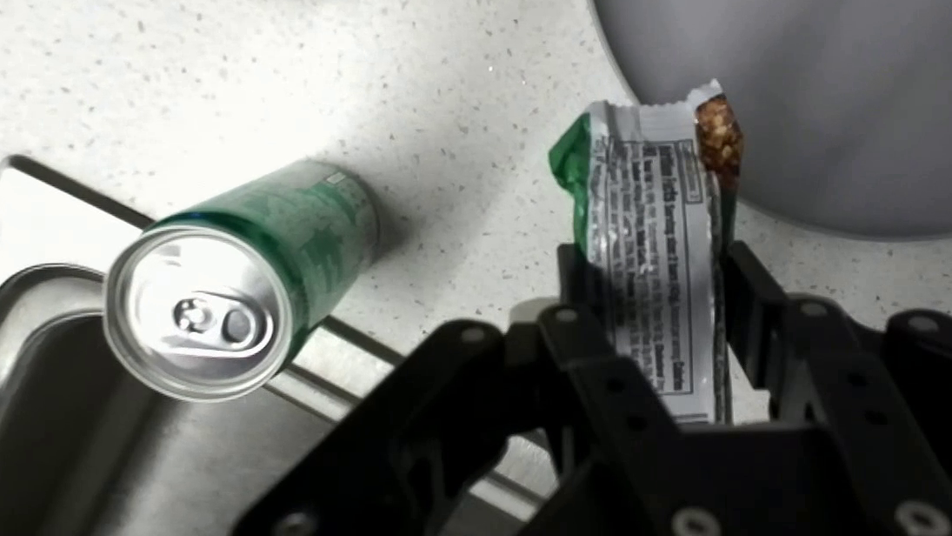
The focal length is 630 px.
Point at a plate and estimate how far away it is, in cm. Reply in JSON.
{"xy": [846, 84], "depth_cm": 25.9}
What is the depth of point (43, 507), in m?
0.381
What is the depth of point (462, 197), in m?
0.277
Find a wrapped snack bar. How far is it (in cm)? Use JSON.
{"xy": [651, 197], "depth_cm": 15.6}
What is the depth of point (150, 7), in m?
0.260
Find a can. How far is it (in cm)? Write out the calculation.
Location: (315, 231)
Edge pixels: (211, 197), (284, 367)
Size in the image = √((284 - 211)² + (367 - 197)²) = 185 px
Actual size ≈ 5.5 cm
Depth = focal length × actual size / size in the image = 630 × 5.5 / 185 = 18.7 cm
